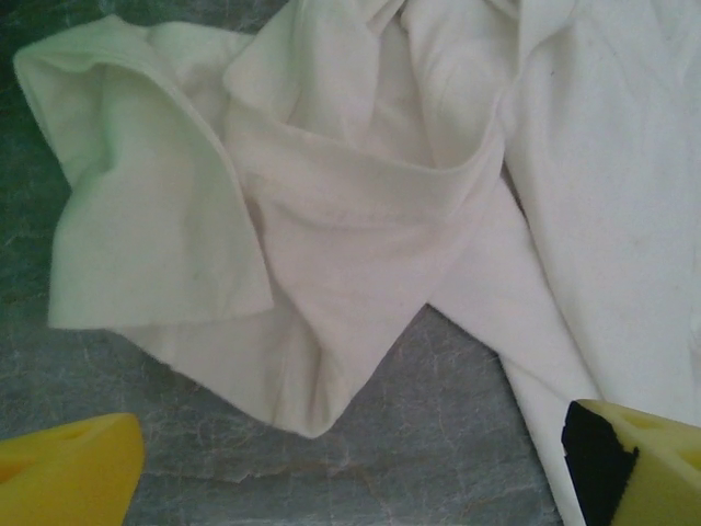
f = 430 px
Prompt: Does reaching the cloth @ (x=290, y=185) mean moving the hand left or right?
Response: Left.

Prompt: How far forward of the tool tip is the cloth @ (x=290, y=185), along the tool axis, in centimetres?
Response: ~10.9 cm.

